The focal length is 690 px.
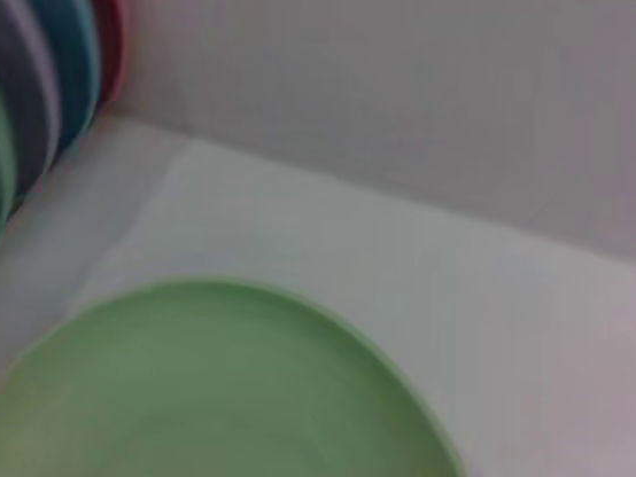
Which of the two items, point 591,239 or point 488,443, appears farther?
point 591,239

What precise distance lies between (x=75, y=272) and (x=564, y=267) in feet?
0.847

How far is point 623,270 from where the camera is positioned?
36.7 cm

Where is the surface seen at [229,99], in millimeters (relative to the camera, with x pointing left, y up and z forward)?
(51, 80, 398)

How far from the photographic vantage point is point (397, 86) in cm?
34.9

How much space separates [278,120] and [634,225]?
19.6 centimetres

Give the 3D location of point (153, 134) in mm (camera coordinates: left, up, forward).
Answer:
(104, 66, 438)

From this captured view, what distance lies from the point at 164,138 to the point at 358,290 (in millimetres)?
166

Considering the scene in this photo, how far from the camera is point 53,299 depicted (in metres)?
0.358

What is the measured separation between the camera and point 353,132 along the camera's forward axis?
382 mm

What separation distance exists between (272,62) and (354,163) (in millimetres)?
74

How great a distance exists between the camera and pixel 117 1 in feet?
1.178

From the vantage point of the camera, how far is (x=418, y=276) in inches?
14.48

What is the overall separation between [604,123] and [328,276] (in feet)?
0.500

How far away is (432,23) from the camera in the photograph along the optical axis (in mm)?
320

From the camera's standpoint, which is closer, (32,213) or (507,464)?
(507,464)

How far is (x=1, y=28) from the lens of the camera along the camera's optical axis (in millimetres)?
292

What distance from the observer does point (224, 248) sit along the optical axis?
14.97 inches

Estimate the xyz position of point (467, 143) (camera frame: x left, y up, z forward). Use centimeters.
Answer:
(-7.7, 4.9, 35.9)

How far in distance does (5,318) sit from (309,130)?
0.188m

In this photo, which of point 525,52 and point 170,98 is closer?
point 525,52
